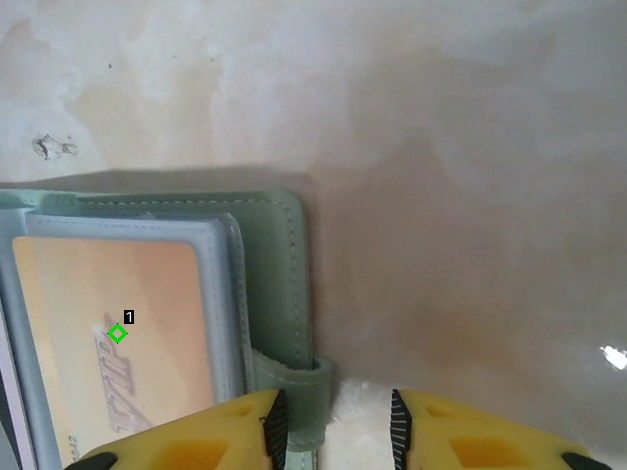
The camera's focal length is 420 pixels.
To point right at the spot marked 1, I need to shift 5.3 centimeters left and 1.3 centimeters up.
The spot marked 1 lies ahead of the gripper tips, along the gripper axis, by 1.1 centimeters.
